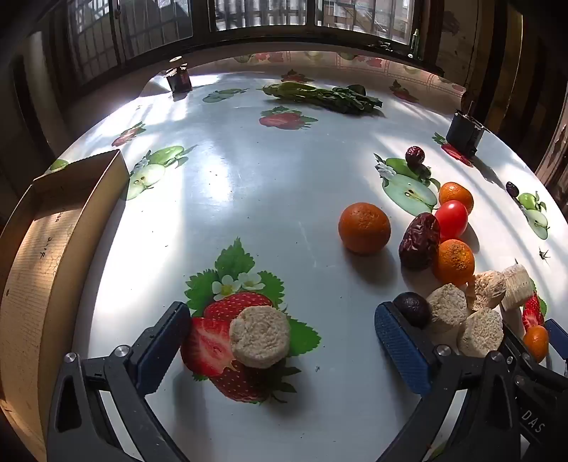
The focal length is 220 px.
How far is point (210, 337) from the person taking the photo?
0.102 metres

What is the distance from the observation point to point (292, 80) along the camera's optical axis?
1.288ft

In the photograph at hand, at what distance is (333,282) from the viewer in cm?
12.1

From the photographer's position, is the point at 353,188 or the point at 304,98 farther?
the point at 304,98

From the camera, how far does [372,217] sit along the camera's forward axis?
0.117m

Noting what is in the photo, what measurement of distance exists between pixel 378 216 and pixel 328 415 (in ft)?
0.363

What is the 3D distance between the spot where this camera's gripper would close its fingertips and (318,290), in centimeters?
2.4

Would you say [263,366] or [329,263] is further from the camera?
[329,263]

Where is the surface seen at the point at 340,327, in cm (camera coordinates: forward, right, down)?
(10.5, 3.0, 4.6)

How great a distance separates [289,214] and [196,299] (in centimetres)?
8.2

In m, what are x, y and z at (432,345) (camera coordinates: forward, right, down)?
(0.063, 0.058, 0.042)

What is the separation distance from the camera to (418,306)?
0.091m

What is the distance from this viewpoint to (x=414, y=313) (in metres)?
0.090

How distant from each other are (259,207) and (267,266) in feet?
0.157

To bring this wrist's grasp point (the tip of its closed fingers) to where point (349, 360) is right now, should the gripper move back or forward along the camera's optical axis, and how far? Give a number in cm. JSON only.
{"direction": "back", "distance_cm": 3.6}

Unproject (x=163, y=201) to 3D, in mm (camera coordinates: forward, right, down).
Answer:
(162, -100, -32)

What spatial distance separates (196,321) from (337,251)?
9.3 centimetres

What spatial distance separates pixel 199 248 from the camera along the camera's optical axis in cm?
13.4

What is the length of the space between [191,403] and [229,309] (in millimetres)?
57

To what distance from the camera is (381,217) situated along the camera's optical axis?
0.119 metres

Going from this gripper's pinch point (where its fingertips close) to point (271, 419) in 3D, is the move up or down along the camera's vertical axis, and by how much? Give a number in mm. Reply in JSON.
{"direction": "down", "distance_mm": 50}

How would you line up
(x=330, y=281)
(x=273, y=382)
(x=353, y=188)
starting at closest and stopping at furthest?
(x=273, y=382) → (x=330, y=281) → (x=353, y=188)

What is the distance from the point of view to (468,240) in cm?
13.7

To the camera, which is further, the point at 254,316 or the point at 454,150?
the point at 454,150

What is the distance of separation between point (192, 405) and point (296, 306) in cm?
7.8

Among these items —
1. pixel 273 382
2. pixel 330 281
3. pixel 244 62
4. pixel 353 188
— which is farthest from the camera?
pixel 244 62

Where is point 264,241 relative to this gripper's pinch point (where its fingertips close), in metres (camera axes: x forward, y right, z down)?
(0.007, -0.012, -0.034)
